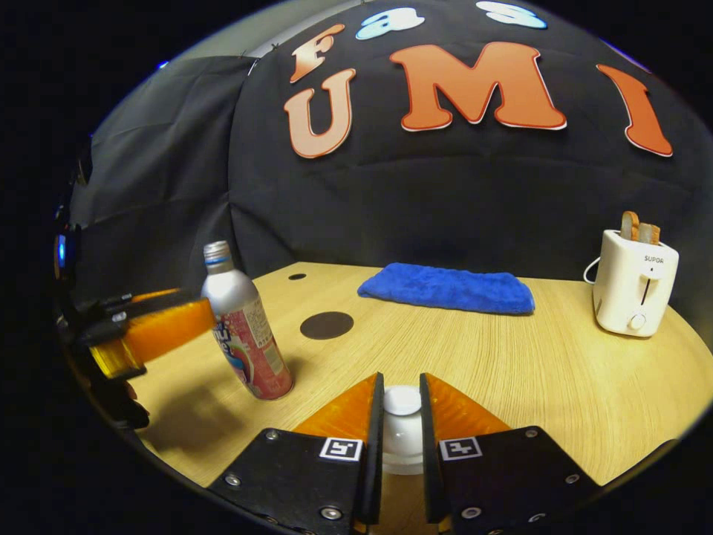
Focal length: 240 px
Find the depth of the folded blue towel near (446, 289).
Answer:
16.9 in
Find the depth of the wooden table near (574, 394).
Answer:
5.1 in
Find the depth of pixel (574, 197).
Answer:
11.5 in
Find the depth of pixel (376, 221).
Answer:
23.6 in
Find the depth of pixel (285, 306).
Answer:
19.7 in
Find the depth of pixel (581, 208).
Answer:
11.4 in
